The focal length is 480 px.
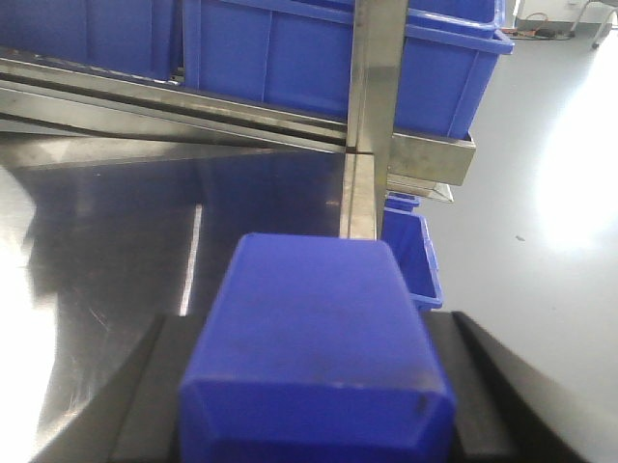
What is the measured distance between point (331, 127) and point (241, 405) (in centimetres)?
66.0

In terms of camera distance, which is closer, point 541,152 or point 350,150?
point 350,150

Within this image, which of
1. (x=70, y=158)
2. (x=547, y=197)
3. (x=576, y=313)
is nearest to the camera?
(x=70, y=158)

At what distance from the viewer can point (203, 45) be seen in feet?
2.305

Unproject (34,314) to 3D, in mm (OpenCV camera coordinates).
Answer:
(-223, 82, 395)

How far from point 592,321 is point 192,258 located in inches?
54.88

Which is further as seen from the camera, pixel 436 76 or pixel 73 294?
pixel 436 76

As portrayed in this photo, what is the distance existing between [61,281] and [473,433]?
430 mm

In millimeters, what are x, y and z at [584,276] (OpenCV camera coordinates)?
(927, 206, 1611)

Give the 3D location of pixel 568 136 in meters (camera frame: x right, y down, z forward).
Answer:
(1.397, -0.422, 2.581)

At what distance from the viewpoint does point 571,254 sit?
5.624 feet

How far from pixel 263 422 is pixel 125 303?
1.229 ft

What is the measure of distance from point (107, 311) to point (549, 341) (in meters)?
1.319

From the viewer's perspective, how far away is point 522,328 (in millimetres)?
1410

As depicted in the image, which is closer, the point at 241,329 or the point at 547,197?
the point at 241,329

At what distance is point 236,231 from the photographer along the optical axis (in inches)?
19.82

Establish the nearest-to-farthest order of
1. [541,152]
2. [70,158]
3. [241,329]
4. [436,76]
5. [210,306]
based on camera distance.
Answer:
[241,329]
[210,306]
[70,158]
[436,76]
[541,152]

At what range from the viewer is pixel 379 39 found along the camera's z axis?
59.9 cm

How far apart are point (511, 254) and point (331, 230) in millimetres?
1398

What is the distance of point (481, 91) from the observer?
0.694 meters

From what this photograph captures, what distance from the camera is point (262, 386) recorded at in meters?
0.067

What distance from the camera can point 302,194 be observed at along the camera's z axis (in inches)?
22.75

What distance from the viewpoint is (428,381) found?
0.226 ft
